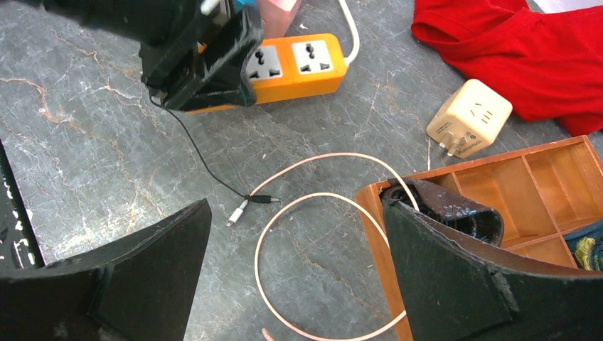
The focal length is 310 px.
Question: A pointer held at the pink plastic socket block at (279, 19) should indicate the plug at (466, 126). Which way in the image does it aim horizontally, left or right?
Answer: Right.

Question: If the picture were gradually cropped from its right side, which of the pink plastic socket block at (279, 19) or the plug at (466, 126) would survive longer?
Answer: The pink plastic socket block.

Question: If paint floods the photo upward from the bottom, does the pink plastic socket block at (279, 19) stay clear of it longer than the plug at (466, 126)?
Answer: Yes.

